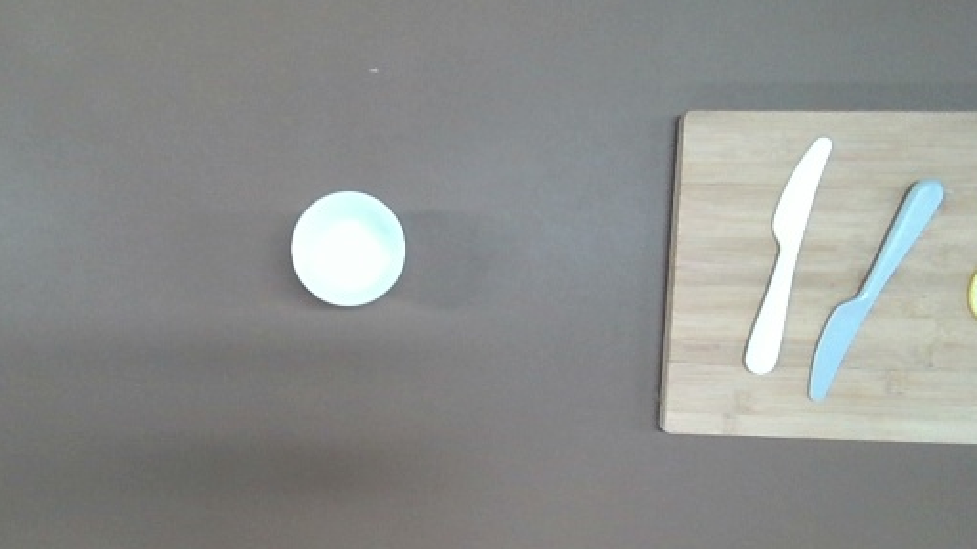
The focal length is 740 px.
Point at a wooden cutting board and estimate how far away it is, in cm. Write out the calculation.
Pixel: (918, 377)
Edge pixels: (830, 436), (832, 112)
Apparent size = √((832 − 830)² + (436 − 112)²) = 324 px
Real size ≈ 23.6 cm
Distance = focal length × real size ÷ apparent size = 740 × 23.6 ÷ 324 = 53.9 cm
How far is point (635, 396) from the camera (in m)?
0.57
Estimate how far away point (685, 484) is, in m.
0.58
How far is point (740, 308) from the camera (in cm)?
54.6
